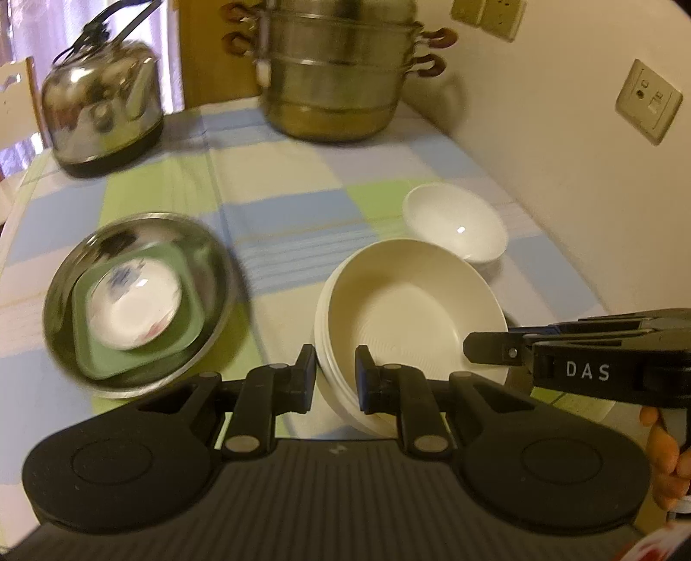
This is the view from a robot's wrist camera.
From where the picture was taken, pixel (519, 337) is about 15 centimetres away.
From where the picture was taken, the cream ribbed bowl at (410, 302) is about 20 centimetres away.
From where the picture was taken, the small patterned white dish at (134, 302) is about 28 centimetres away.
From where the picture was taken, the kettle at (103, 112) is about 33 centimetres away.
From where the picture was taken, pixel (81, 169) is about 37 centimetres away.
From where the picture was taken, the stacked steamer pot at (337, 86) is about 41 centimetres away.
